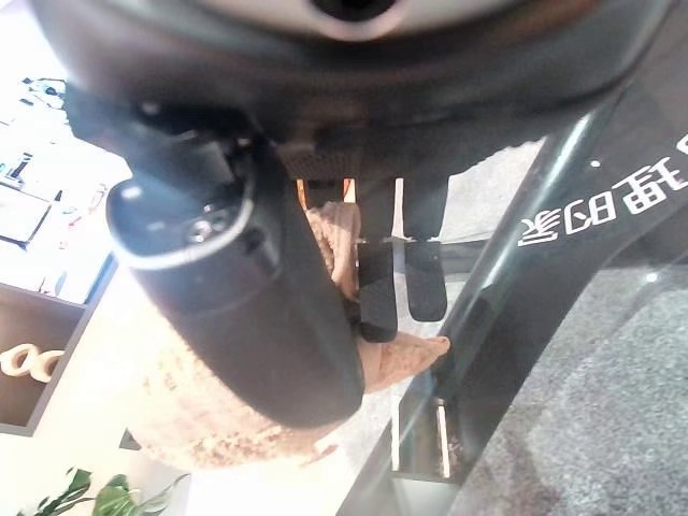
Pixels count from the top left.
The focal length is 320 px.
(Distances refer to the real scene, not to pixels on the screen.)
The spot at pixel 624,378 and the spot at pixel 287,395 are 516mm apart.
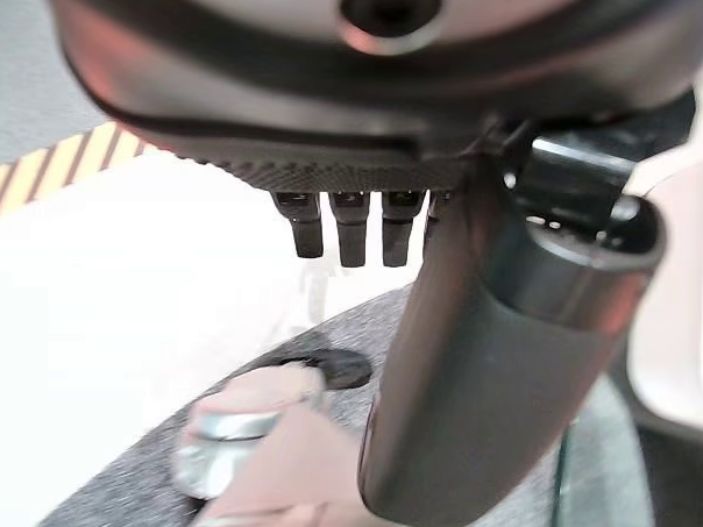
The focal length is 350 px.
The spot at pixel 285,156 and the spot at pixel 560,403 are 67mm apart.
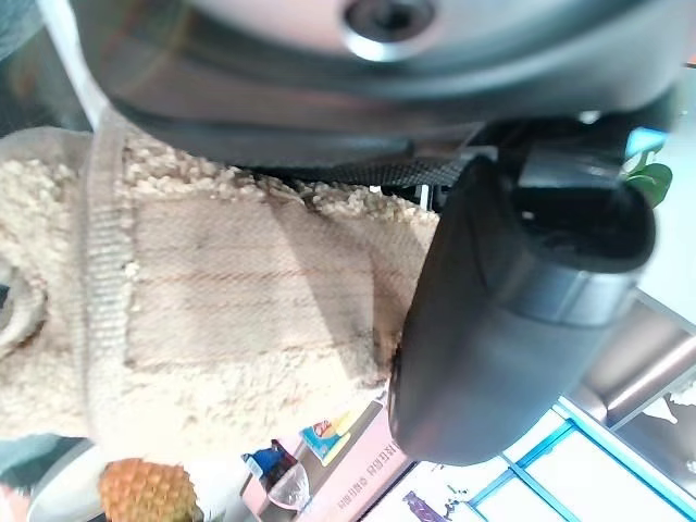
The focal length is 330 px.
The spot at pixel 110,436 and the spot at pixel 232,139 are 83mm apart.
